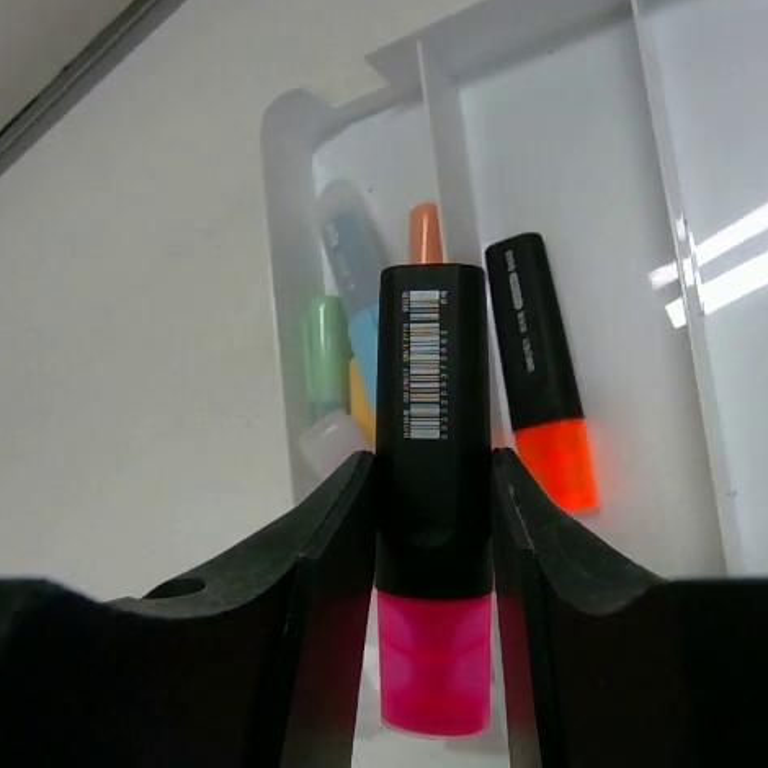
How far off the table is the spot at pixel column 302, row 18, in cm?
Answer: 0.0
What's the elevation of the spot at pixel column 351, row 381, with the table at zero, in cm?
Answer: 2.6
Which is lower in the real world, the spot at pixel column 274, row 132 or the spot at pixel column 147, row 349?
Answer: spot at pixel column 147, row 349
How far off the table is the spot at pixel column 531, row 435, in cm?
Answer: 2.1
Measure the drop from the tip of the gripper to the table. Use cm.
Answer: 10.9
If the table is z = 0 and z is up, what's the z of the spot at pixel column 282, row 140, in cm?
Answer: 2.9
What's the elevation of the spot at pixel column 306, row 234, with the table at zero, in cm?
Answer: 2.0
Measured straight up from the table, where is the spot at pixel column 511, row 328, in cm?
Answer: 2.1
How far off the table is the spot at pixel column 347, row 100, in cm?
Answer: 1.9
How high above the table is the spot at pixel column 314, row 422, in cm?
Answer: 2.7
